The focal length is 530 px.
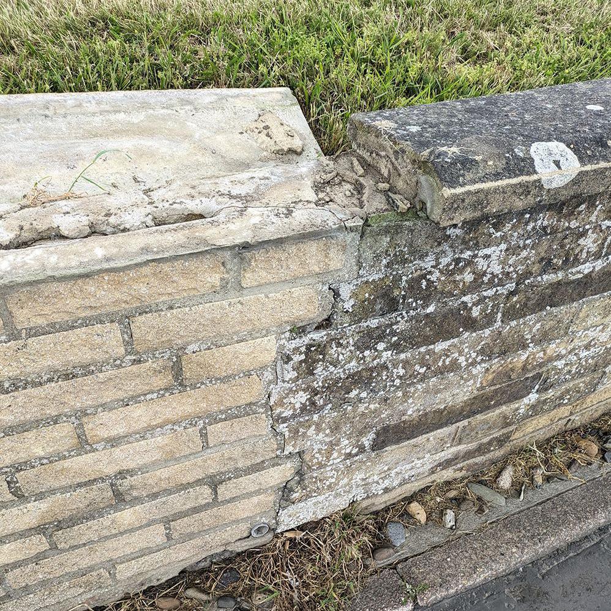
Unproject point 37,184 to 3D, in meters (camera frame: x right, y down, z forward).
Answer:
(-0.71, -0.32, 1.40)

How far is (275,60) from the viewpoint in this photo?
2.09m

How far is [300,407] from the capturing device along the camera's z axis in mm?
1698

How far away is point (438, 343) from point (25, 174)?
1.33 metres

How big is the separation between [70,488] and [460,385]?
1.35 meters

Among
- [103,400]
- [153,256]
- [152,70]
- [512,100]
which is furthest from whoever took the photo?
[152,70]

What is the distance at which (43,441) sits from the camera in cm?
139

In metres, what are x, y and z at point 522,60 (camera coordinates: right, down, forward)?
(0.96, -1.08, 2.34)

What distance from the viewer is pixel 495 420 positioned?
2277 mm

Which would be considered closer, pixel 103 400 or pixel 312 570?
pixel 103 400

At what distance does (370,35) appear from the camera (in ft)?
7.30

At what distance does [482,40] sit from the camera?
2.44 m

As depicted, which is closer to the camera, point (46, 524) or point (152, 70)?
point (46, 524)

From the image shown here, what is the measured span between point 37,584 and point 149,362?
3.21 feet

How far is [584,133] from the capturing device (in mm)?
1506

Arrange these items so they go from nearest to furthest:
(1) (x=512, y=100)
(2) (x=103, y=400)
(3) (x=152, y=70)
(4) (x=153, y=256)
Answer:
(4) (x=153, y=256)
(2) (x=103, y=400)
(1) (x=512, y=100)
(3) (x=152, y=70)

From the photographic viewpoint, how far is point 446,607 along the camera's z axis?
209 centimetres

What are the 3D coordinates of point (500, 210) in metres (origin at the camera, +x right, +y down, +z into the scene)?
(0.51, -0.25, 1.38)

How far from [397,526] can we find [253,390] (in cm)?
115

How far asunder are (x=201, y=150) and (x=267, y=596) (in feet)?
5.43

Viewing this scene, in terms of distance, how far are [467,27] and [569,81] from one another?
528 millimetres

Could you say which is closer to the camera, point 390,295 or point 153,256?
point 153,256

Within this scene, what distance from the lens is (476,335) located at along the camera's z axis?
5.95 ft
